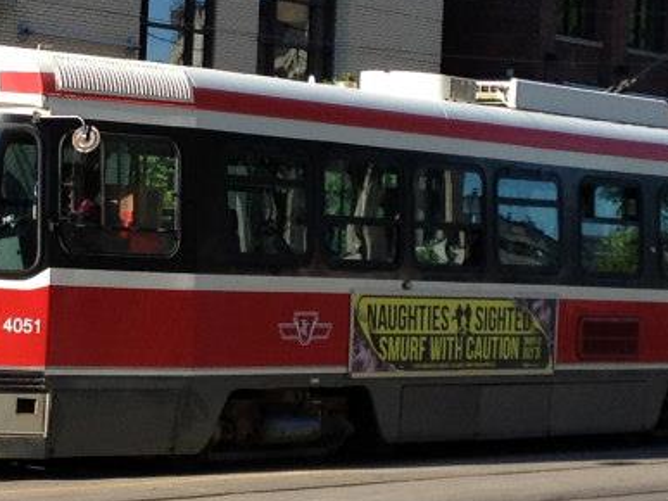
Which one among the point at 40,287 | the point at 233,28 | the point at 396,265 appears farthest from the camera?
the point at 233,28

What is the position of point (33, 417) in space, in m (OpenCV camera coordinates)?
(-2.19, 1.22, 16.62)

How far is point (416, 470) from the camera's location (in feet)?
63.2

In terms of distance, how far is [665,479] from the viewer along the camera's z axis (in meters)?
19.5

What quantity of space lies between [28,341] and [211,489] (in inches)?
69.5

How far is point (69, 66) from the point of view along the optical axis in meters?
16.9

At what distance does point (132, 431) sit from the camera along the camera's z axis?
1732 centimetres

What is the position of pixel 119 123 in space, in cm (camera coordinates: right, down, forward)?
(-161, -96, 1721)

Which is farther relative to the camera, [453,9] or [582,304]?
[453,9]

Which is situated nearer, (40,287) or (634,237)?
(40,287)

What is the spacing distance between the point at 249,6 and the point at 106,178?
2094cm

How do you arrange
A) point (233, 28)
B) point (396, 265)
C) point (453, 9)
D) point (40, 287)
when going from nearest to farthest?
point (40, 287) → point (396, 265) → point (233, 28) → point (453, 9)

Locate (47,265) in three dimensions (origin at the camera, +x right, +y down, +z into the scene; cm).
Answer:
(-210, 11, 1669)

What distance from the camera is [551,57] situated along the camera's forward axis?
44855 millimetres

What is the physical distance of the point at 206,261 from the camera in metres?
17.8

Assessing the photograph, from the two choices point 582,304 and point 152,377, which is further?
point 582,304

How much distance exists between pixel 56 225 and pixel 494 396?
5.64m

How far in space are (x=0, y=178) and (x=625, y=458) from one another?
7.62 m

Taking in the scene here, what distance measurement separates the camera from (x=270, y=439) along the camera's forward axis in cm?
1866

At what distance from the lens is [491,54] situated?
45.1 m

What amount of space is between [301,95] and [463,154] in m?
2.19

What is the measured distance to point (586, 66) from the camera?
4607 cm

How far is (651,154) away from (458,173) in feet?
10.3
